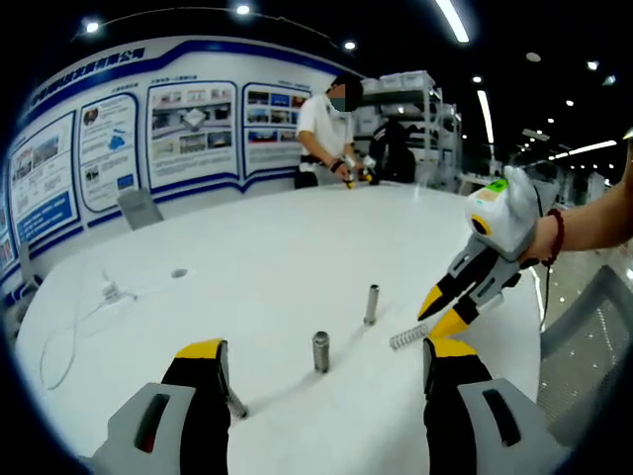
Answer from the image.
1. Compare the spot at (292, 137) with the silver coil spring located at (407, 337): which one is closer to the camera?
The silver coil spring located at (407, 337).
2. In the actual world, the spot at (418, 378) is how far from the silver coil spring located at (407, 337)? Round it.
6 centimetres.
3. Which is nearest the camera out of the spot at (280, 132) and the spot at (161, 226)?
The spot at (161, 226).
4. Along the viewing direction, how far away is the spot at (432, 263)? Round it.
40 centimetres.
